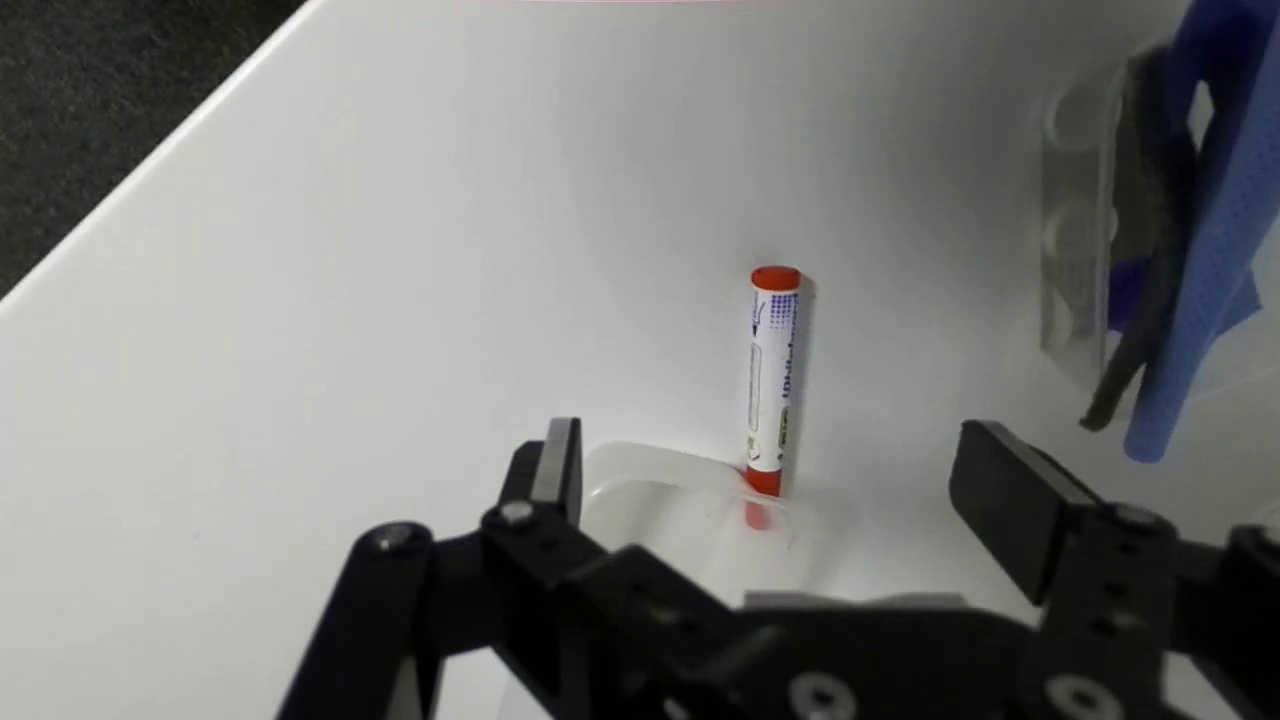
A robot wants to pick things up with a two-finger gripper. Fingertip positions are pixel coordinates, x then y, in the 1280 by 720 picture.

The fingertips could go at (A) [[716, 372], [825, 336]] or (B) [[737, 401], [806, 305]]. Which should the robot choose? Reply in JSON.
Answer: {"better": "A", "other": "slips"}

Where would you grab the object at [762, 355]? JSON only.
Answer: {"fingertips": [[740, 382], [798, 375]]}

